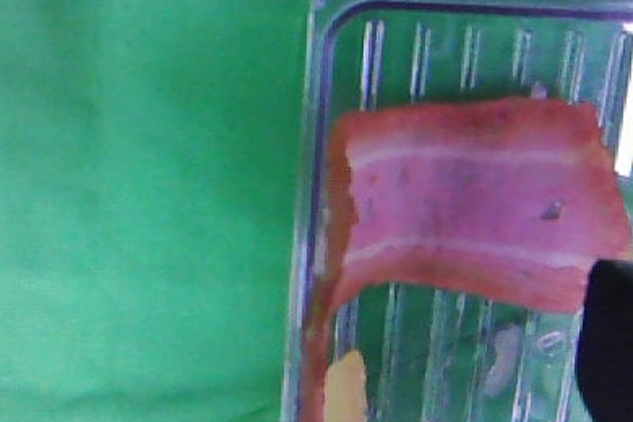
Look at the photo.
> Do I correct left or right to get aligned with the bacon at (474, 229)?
To center on the bacon at (474, 229), the arm must translate right.
